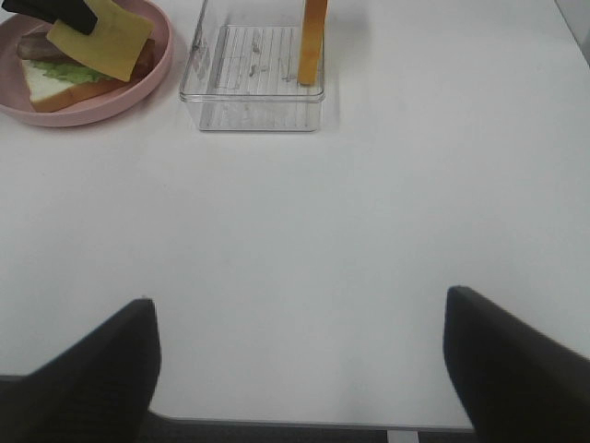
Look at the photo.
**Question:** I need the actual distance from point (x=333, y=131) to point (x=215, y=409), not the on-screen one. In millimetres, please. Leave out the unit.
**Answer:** 264

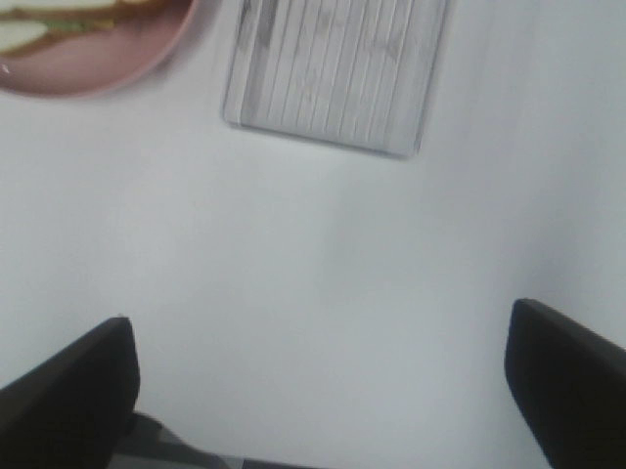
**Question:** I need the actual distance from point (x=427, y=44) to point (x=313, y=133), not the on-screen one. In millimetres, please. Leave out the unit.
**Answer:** 107

